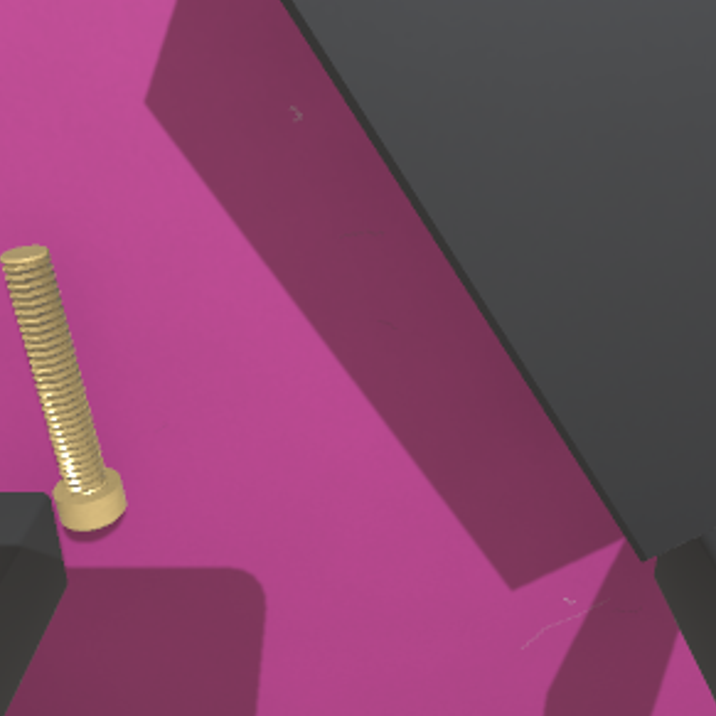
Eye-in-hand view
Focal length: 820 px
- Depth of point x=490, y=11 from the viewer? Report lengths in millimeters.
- 56 mm or so.
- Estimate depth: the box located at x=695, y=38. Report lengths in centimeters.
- It's roughly 5.7 cm from the lens.
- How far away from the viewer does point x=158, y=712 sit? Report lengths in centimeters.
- 12.2 cm from the camera.
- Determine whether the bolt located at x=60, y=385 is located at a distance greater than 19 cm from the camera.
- Nope
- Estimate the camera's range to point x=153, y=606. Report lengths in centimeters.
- Looks like 11.3 cm.
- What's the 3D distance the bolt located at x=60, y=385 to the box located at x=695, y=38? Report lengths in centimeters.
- Straight line: 7.0 cm.
